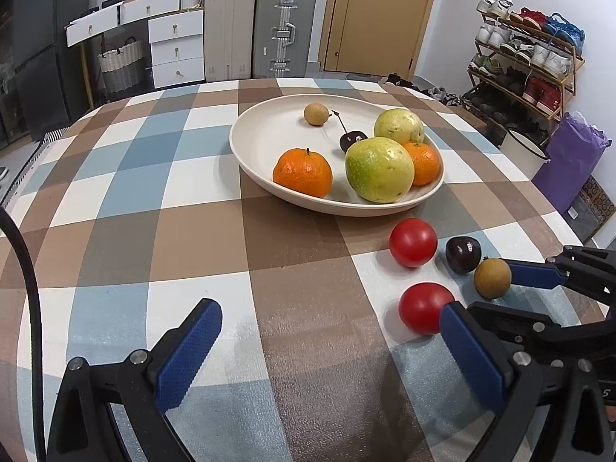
> If you nudge a selection box from the red fruit @ <412, 237> to the orange @ <300, 170> on this image using arrow keys, do you press right or left?
left
> If the red fruit @ <412, 237> slid steadily leftward across the picture while the orange @ <300, 170> stayed put, would their side-to-side gap shrink at first?
yes
